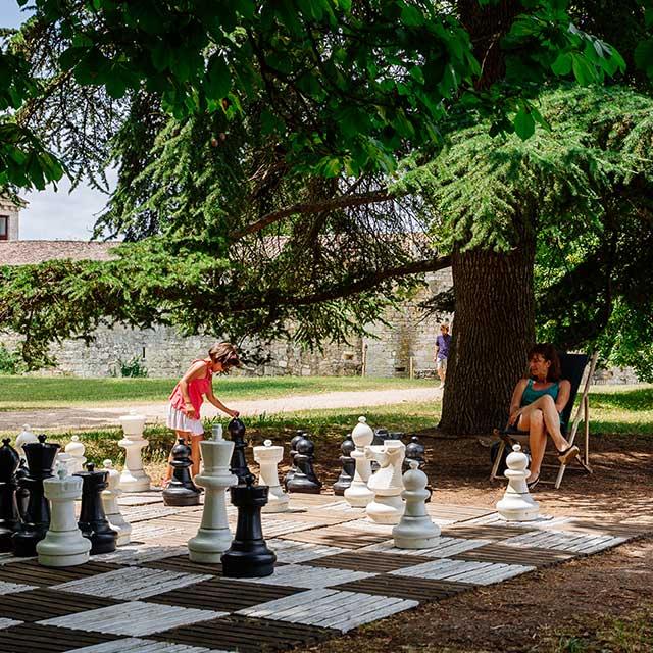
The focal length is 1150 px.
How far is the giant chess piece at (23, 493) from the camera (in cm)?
607.0
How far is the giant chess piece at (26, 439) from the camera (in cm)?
672.3
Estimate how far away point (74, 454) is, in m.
6.926
